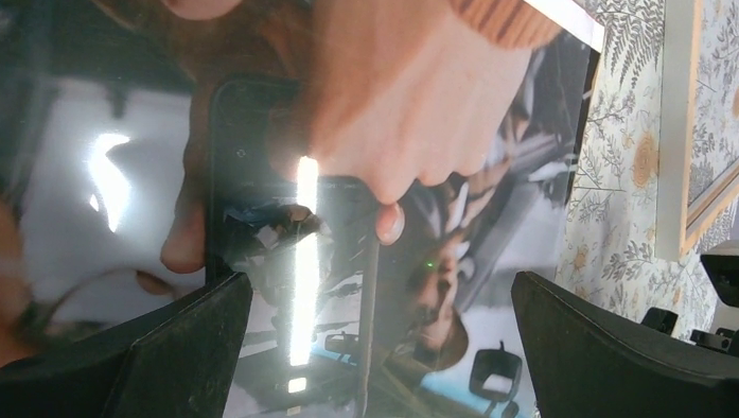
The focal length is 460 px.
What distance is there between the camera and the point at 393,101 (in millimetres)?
185

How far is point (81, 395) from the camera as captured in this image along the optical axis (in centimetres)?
6.7

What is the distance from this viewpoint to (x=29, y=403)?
0.06m

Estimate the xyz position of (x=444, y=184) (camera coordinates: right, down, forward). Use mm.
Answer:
(35, -11, 211)

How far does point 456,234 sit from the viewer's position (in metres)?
0.22

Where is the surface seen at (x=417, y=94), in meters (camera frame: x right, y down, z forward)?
(0.020, -0.048, 0.193)

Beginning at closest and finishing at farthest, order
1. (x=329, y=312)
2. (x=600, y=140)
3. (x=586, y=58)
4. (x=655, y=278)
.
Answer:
(x=329, y=312), (x=586, y=58), (x=600, y=140), (x=655, y=278)

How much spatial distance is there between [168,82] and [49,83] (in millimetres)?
28

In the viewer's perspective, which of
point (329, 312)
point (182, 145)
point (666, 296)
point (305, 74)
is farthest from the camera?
point (666, 296)

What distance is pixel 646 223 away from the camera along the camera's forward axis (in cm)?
39.3

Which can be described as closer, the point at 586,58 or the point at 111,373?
the point at 111,373

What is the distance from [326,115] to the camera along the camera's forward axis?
6.55 inches

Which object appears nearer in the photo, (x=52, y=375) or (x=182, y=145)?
(x=52, y=375)

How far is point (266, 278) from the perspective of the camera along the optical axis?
0.16 m

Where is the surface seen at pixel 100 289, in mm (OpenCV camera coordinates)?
(-74, 22, 128)

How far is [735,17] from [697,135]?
14.4 centimetres

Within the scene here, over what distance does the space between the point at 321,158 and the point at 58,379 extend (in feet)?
0.38

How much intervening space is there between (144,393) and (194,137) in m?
0.08

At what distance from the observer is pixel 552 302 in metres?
0.11

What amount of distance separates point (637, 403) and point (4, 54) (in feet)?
0.50

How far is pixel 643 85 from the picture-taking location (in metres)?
0.35

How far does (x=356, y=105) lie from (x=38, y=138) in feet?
0.33

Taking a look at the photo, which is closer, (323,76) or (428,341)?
(323,76)
